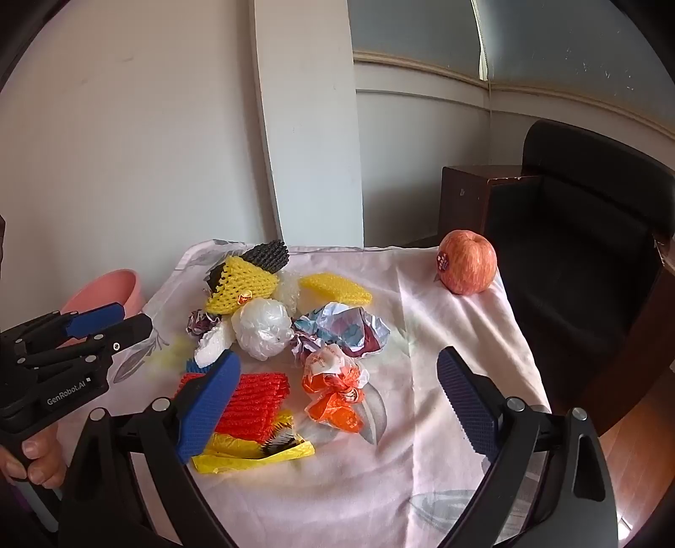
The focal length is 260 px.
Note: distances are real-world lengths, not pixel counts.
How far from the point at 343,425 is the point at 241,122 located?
0.777 meters

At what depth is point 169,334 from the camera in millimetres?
279

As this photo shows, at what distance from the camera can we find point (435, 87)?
0.886 metres

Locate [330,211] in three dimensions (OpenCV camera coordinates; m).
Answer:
(-0.026, -0.204, 0.777)

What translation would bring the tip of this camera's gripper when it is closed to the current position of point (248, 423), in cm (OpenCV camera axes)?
(-6.5, 6.6, 2.5)

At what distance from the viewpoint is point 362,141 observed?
940mm

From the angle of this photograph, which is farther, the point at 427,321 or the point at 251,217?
the point at 251,217

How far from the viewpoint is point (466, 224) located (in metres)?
0.726

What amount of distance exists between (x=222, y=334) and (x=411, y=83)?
1.151 meters

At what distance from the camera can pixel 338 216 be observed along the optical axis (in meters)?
0.796

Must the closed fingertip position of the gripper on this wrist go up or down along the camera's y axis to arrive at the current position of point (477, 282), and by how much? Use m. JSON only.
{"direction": "up", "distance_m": 0.031}

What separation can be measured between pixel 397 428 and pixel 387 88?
110.2 centimetres

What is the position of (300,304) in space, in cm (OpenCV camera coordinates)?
(-4.5, 3.1, 29.8)

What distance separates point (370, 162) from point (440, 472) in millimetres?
1065

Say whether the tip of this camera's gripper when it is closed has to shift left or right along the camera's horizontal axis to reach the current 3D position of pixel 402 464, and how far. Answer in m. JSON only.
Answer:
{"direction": "right", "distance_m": 0.045}

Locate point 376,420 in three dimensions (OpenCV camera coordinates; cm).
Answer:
(3.1, 11.7, 18.9)

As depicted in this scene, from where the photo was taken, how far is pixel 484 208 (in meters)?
0.652

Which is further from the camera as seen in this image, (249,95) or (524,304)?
(249,95)

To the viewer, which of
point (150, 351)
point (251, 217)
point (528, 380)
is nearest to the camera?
point (528, 380)

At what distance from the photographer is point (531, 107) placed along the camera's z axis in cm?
81.1

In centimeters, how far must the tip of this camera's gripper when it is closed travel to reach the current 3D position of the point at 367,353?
12.1

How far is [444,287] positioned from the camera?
316 mm

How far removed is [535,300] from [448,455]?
55.8cm

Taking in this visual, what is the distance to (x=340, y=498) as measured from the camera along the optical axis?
0.131m

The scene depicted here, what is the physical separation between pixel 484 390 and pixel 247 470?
0.179 m

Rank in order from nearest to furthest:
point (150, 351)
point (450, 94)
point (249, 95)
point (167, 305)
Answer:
point (150, 351) → point (167, 305) → point (249, 95) → point (450, 94)

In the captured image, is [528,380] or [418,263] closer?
[528,380]
